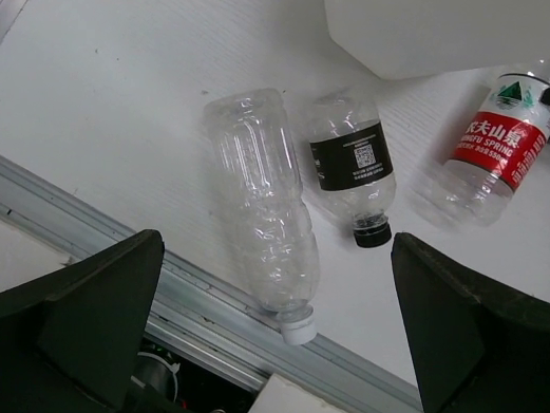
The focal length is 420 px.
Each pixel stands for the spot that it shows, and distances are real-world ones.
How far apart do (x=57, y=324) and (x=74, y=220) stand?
0.973 feet

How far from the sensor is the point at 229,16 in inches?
13.85

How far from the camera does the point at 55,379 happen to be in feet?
0.289

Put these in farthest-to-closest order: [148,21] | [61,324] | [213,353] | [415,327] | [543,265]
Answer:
[543,265] → [213,353] → [148,21] → [415,327] → [61,324]

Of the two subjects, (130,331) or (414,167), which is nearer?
(130,331)

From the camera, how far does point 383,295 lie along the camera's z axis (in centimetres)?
39.9

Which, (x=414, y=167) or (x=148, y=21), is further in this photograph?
(x=414, y=167)

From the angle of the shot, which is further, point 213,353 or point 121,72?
point 213,353

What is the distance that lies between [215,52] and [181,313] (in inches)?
9.13

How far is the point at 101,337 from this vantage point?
0.354ft

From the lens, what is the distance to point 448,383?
0.313ft

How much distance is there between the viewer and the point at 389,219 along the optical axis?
391 millimetres

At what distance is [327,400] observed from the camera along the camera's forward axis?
0.404 m

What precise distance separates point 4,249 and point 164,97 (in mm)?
180

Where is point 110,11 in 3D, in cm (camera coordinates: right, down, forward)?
(-13.6, -16.1, 34.0)

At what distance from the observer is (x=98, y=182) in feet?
1.162

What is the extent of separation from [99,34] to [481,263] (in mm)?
411

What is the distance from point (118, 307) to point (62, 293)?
1.09 inches

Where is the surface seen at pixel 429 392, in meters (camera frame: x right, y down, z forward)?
(0.041, 0.050, 0.110)

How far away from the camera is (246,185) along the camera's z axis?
0.324m

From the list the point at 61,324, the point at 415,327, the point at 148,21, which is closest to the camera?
the point at 61,324

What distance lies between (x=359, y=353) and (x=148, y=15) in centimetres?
36.1

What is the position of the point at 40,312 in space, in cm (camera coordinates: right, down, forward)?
(-4.6, 2.1, 8.2)
